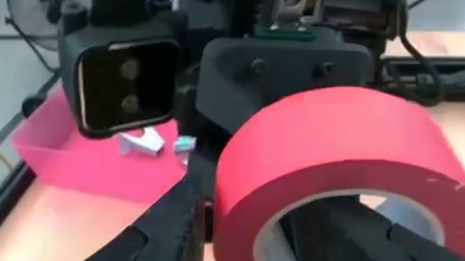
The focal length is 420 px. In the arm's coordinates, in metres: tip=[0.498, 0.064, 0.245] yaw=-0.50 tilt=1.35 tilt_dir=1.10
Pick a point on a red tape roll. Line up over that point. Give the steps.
Red tape roll: at (342, 141)
Going straight down, the gripper lands at: (242, 185)
Offset right in the image ≈ 0.022 m
Offset up in the image ≈ -0.014 m (measured parallel to the ground, though from here the point appears above the landing spot)
Image right, in the arm's axes = (cos(yaw), sin(yaw)) = (cos(-0.50), sin(-0.50)) = (0.878, -0.479)
Image up, in the arm's axes = (-sin(yaw), cos(yaw)) = (0.479, 0.878)
Move = offset right · image right + offset up · image up = 0.022 · (0.878, -0.479) + (-0.014) · (0.479, 0.878) = (0.013, -0.023) m
Target = tip + move = (0.498, 0.064) + (0.013, -0.023) = (0.511, 0.041) m
Distance to move = √(0.013² + (-0.023)²) = 0.026 m
Already lined up (within 0.02 m)? 0.026 ≥ 0.02, so no
